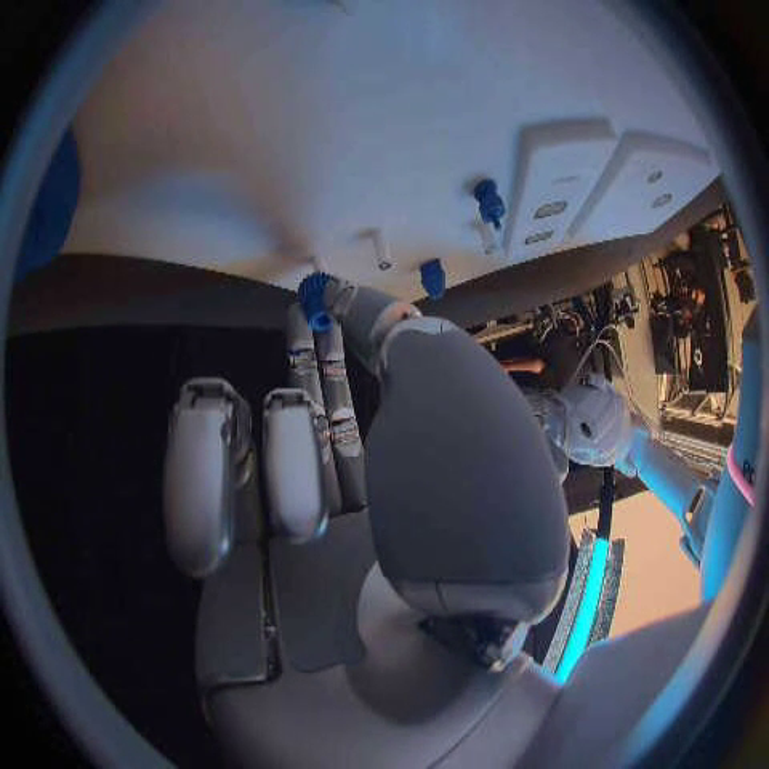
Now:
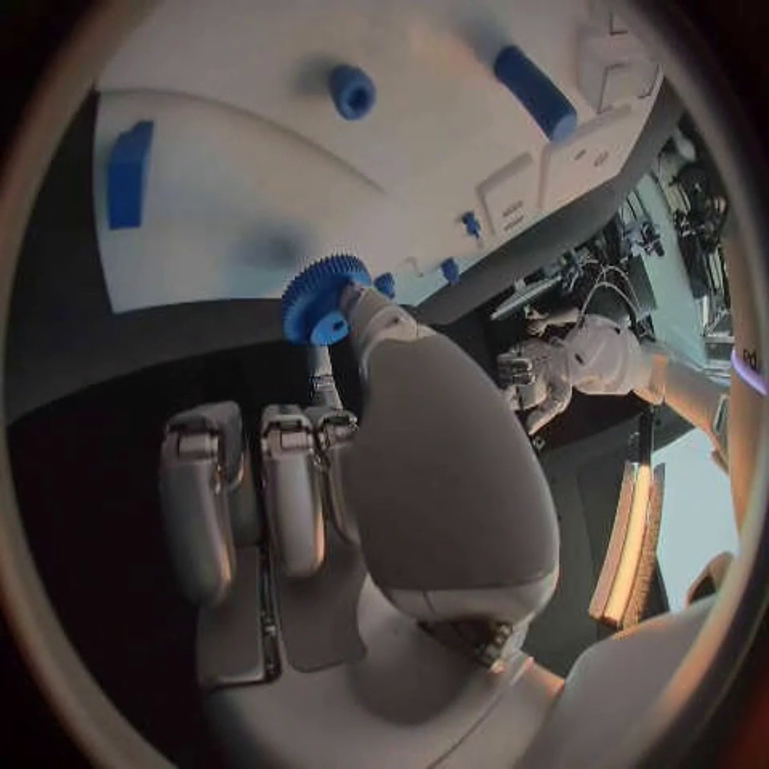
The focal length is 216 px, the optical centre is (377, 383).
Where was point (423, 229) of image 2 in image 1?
[406, 174]
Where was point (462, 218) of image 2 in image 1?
[476, 189]
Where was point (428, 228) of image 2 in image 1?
[416, 176]
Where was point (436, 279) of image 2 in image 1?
[410, 284]
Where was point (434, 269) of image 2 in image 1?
[411, 268]
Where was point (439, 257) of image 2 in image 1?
[423, 249]
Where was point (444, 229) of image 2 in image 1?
[442, 196]
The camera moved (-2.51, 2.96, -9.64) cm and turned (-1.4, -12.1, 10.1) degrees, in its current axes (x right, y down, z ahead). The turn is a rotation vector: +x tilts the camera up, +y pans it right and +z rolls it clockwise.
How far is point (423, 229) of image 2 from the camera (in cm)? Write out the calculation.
Match in image 1: (406, 174)
Lens distortion: too large to triangulate
Depth ~ 17.1 cm
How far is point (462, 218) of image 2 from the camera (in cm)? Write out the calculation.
Match in image 1: (476, 189)
Lens distortion: too large to triangulate
Depth ~ 17.2 cm
